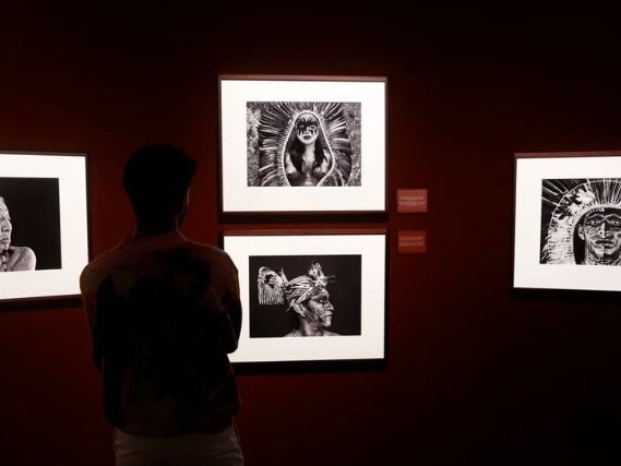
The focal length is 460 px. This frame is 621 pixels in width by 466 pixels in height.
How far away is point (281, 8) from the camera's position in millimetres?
2582

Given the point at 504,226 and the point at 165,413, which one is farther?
the point at 504,226

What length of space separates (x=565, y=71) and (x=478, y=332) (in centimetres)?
156

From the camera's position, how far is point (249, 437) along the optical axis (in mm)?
2720

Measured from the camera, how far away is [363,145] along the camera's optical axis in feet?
8.60

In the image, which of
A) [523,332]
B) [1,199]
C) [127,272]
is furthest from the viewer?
[523,332]

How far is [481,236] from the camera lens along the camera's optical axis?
2.73 meters

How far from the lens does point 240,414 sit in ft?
8.88

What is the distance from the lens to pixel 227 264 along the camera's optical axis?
5.27ft

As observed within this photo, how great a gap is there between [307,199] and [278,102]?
1.84ft

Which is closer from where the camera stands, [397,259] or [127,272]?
[127,272]

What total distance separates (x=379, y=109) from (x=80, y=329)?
6.79 ft

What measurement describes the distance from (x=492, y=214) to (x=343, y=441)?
5.26 ft

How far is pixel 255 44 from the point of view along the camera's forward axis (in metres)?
2.58

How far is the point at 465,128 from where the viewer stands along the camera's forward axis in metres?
2.70

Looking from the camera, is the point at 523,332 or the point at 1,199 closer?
the point at 1,199

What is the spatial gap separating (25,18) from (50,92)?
15.5 inches

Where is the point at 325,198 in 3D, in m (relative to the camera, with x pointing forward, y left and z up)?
(2.63, -0.09, 0.20)

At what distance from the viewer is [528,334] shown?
2761 millimetres

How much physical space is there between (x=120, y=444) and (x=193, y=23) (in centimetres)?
212

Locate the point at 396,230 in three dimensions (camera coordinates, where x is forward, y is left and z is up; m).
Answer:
(2.70, -0.50, 0.01)

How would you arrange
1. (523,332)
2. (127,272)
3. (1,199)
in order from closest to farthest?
1. (127,272)
2. (1,199)
3. (523,332)

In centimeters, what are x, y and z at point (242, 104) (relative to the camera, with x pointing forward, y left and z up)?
(254, 38, 71)
